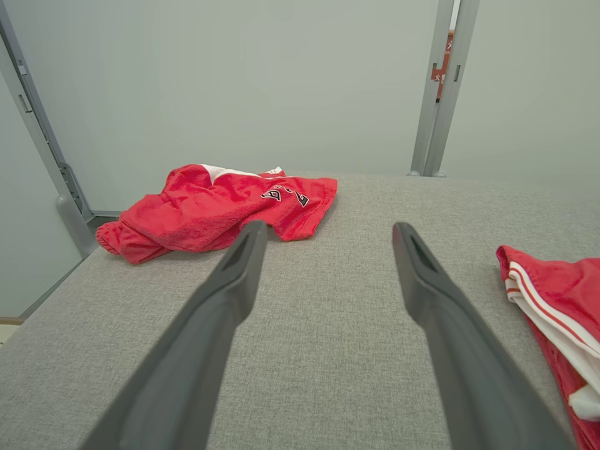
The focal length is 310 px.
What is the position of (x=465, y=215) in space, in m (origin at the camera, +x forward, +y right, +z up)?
(0.363, 0.204, 0.012)

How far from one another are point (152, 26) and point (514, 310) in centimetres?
83.1

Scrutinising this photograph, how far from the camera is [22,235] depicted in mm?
610

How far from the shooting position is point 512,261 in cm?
24.5

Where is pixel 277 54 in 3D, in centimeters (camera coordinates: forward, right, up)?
(66.9, -4.9, 38.0)

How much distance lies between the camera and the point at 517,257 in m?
0.245

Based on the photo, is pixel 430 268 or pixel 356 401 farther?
pixel 356 401

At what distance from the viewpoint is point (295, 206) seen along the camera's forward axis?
34.2cm

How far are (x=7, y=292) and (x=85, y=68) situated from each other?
0.524 meters

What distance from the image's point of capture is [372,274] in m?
0.288

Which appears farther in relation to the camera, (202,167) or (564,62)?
(564,62)

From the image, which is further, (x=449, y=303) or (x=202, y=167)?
(x=202, y=167)

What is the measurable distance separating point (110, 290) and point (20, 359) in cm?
8.0

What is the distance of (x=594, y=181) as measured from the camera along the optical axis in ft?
2.368

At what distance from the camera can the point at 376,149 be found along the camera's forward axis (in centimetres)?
76.3

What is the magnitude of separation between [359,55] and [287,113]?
209 mm

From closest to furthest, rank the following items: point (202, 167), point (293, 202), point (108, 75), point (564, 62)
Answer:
point (293, 202)
point (202, 167)
point (564, 62)
point (108, 75)

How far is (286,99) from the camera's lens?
2.364ft

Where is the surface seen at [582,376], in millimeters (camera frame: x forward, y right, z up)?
(178, 179, -97)

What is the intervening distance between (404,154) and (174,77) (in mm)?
591

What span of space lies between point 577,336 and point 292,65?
68.4 centimetres

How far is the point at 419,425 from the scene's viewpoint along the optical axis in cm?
19.0

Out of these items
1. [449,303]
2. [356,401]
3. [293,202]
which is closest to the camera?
[449,303]
